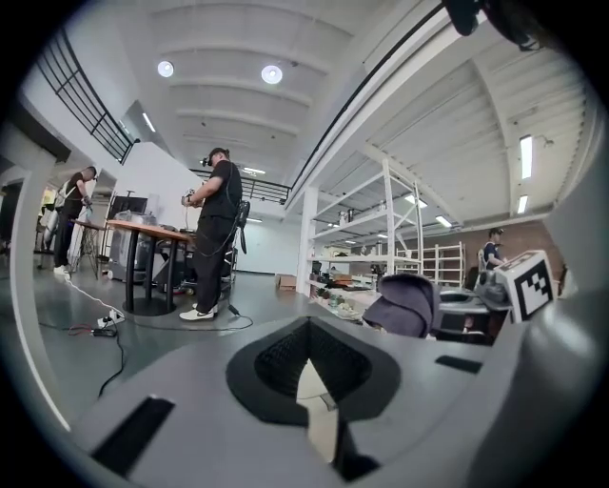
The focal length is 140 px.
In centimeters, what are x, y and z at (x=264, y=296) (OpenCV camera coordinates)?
(-69.1, 85.3, 226.8)

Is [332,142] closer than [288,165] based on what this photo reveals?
Yes

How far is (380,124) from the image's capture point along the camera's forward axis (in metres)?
1.37

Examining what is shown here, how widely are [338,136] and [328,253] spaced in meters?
1.89

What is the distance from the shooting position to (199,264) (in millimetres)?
1104

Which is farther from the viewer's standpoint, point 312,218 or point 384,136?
point 312,218

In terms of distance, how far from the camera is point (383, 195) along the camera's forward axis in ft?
5.58

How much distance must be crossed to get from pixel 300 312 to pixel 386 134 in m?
2.90

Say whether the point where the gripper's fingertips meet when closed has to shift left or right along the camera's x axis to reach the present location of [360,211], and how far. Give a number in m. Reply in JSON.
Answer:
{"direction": "right", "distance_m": 0.909}

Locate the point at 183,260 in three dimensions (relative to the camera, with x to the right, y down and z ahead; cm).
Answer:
(-165.6, 20.2, 159.5)

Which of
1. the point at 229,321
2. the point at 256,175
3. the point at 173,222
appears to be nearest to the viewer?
the point at 229,321

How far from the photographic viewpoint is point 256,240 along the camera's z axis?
5.73 metres

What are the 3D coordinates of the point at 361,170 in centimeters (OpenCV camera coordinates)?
(113.0, -154.0, 261.7)

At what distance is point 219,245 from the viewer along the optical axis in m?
1.16

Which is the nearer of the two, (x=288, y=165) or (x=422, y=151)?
(x=422, y=151)

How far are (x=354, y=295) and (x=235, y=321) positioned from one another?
1.25m

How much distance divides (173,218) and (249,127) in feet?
14.44

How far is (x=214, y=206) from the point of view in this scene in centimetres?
112.3

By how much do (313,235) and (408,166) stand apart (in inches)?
93.07

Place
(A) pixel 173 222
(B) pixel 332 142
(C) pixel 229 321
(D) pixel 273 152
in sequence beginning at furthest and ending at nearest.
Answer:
(D) pixel 273 152
(A) pixel 173 222
(B) pixel 332 142
(C) pixel 229 321

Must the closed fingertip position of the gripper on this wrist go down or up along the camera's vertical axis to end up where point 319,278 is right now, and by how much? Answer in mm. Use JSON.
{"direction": "down", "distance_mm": 510}

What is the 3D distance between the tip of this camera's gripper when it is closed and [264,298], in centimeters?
230.8

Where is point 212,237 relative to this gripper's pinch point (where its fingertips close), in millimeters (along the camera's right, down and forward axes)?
(-813, -123, 1009)

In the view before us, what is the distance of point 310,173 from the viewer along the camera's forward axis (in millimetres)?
3027

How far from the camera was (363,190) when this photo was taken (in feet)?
5.32

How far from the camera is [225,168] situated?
3.801 feet

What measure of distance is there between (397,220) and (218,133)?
7.14m
